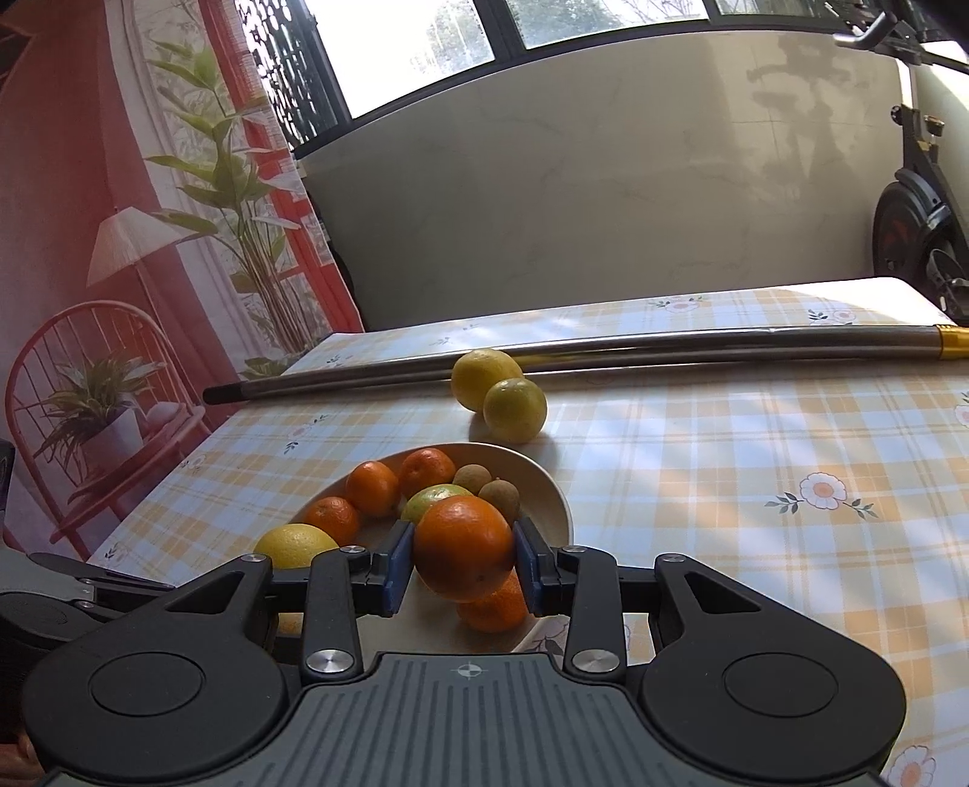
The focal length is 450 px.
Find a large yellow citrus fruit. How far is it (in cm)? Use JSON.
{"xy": [476, 370], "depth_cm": 36.1}
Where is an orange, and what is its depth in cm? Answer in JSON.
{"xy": [462, 553], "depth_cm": 12.5}
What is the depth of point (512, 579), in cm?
19.9
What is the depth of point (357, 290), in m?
1.873
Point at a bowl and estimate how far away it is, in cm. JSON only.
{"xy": [429, 624], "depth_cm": 22.1}
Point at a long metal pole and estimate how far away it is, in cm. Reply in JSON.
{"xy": [802, 342], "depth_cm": 28.6}
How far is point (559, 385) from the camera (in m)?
0.392
